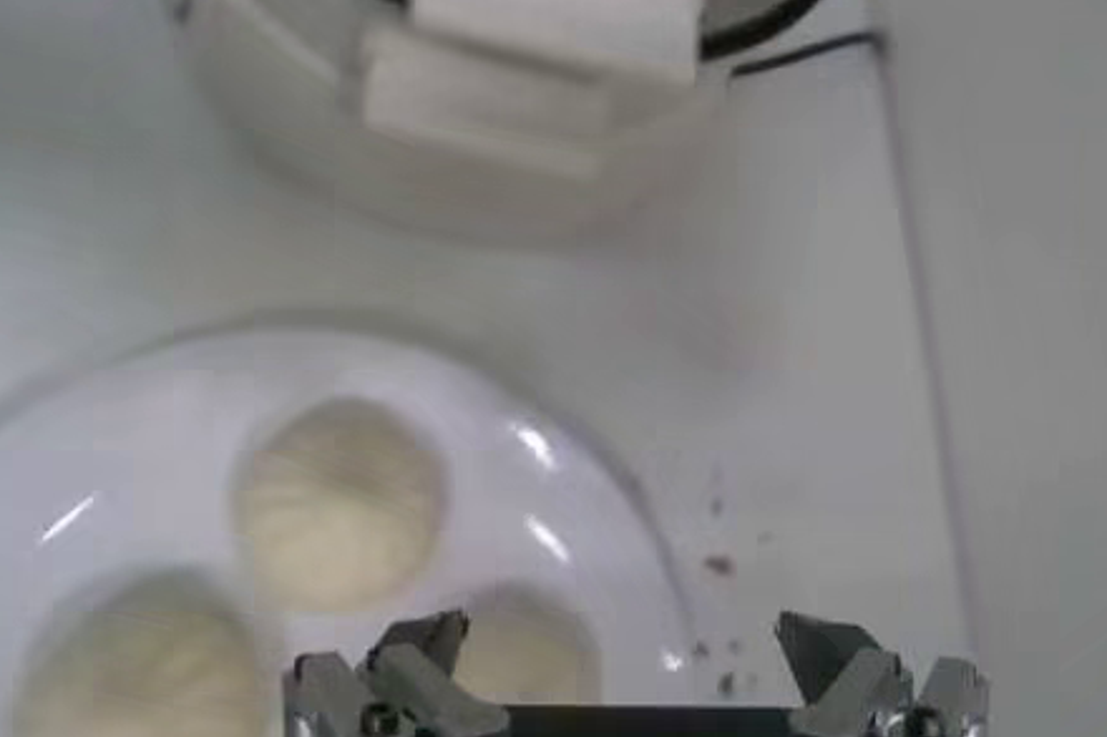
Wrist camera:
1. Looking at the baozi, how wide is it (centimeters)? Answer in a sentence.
The breadth of the baozi is about 8.6 cm.
